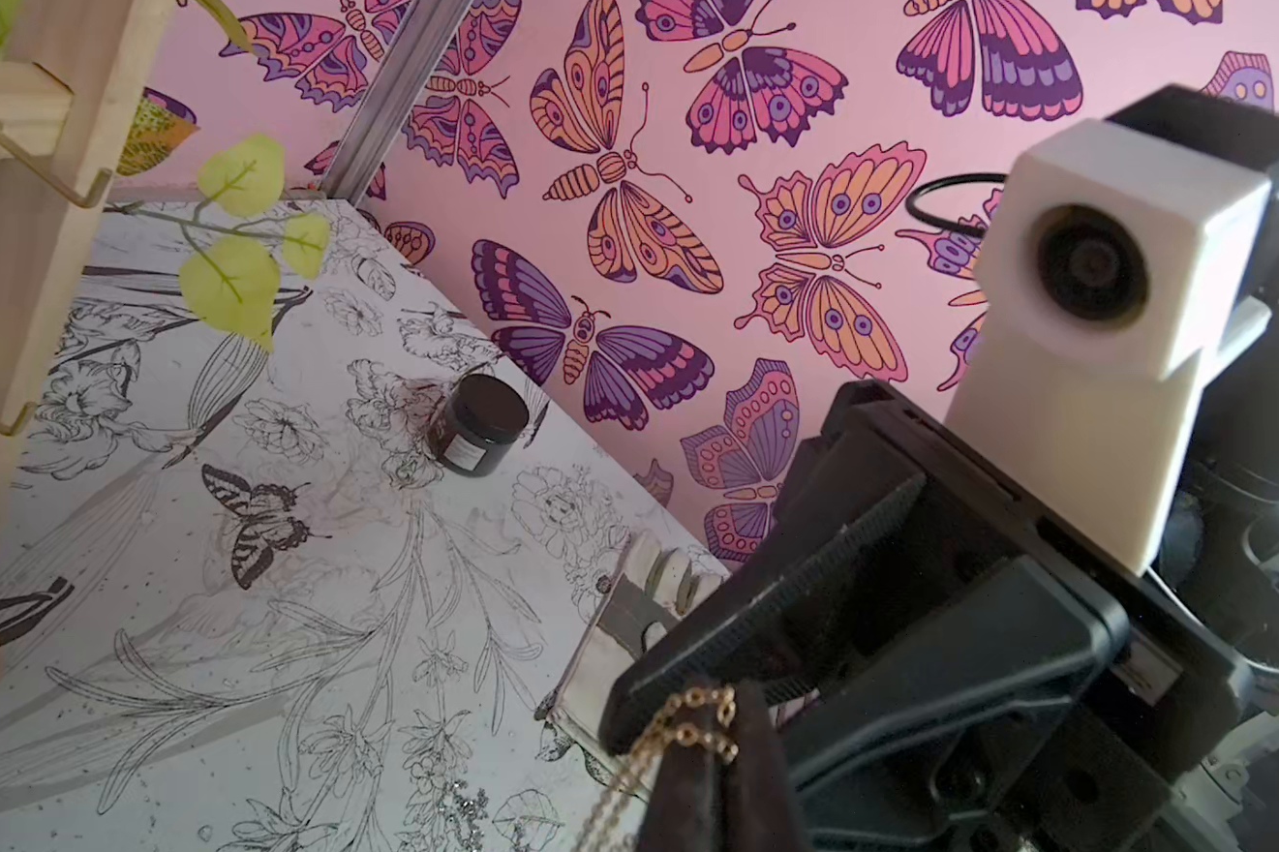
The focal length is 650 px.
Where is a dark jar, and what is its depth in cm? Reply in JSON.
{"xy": [481, 418], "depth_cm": 57.0}
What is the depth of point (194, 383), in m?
0.470
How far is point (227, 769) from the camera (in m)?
0.330
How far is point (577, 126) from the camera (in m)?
0.744
